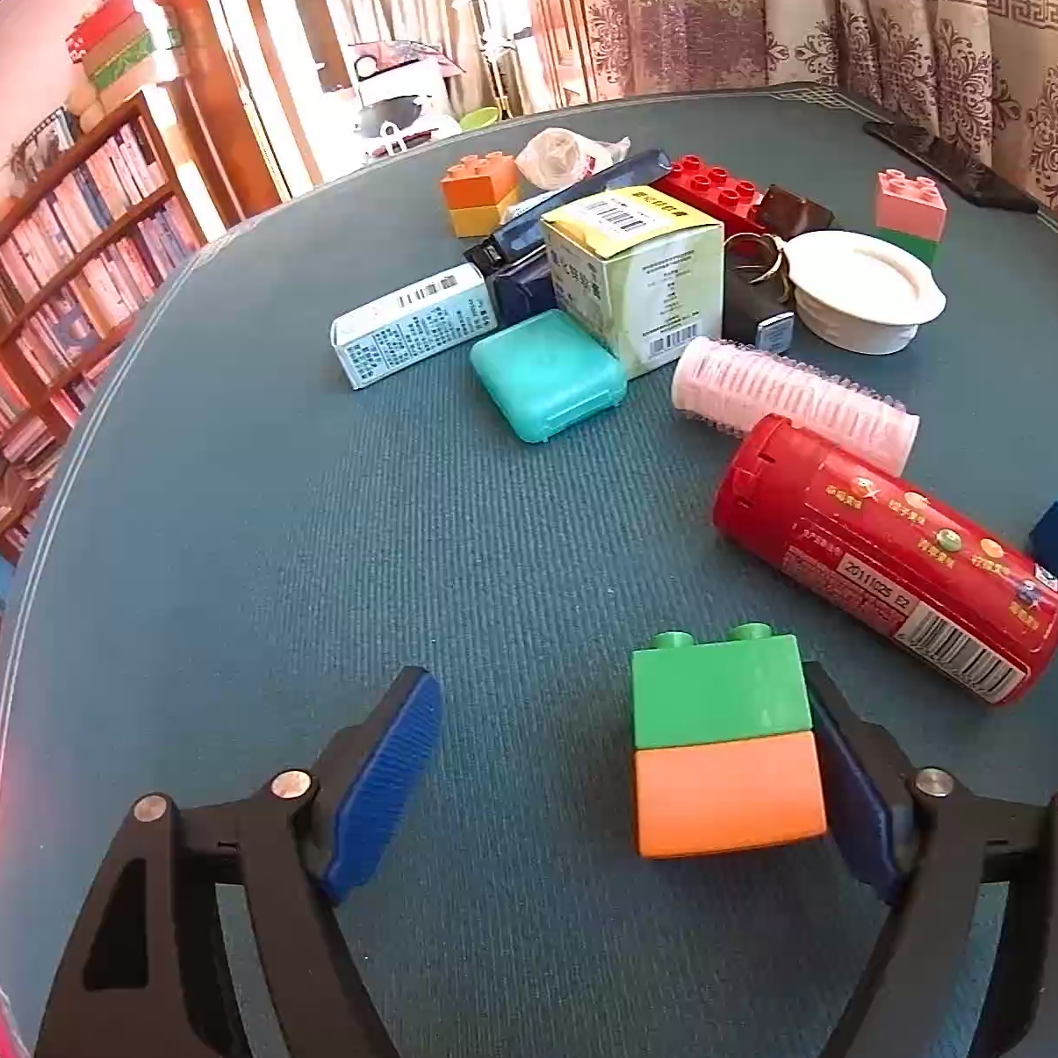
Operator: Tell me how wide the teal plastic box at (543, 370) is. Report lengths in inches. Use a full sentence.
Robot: The physical width of the teal plastic box at (543, 370) comes out to 1.5 inches.
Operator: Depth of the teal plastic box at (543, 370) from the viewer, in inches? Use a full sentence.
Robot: The teal plastic box at (543, 370) sits 6.6 inches from the camera.
